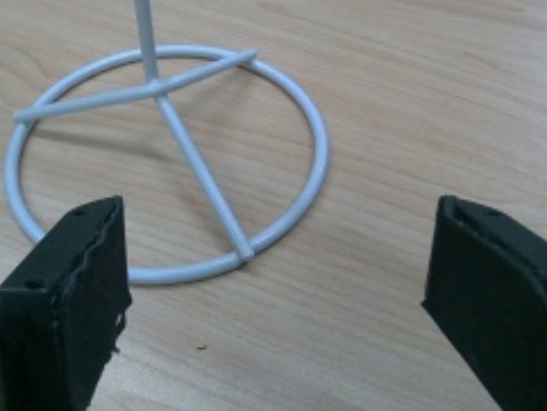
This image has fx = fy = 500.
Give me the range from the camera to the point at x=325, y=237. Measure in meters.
0.188 meters
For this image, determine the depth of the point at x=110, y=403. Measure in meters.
0.146 meters
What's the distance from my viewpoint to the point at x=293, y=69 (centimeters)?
24.9 centimeters
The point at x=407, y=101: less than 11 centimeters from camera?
no
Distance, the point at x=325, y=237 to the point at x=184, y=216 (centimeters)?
5.4 centimeters
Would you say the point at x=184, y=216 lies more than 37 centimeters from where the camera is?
no
